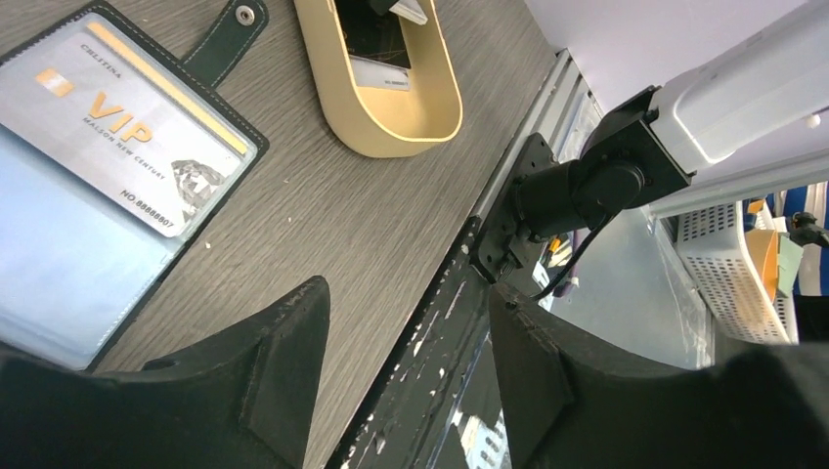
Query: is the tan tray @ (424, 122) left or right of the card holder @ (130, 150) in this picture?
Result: right
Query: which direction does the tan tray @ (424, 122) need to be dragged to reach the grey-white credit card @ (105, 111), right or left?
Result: left
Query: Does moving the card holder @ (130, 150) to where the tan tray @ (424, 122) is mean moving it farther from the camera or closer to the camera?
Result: farther
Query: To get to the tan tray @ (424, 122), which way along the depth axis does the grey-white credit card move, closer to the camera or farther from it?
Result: farther
